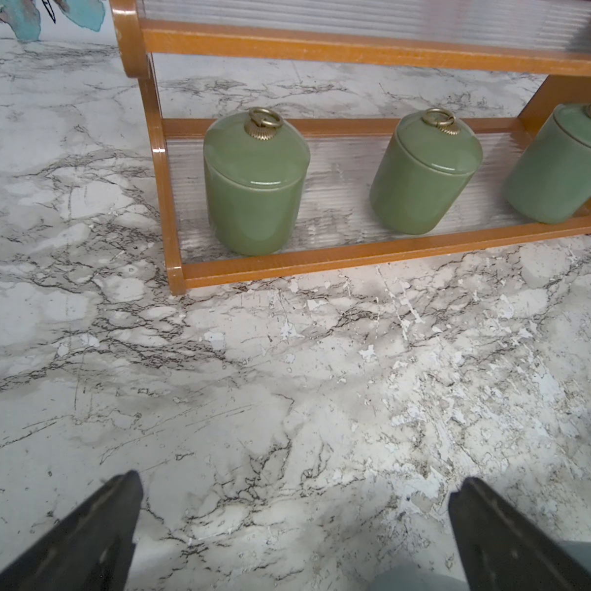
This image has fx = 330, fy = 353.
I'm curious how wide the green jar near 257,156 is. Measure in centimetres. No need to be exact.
Approx. 7 cm.
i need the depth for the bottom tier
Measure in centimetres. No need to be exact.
Approx. 32 cm.
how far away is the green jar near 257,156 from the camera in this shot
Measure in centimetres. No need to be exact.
Approx. 22 cm.
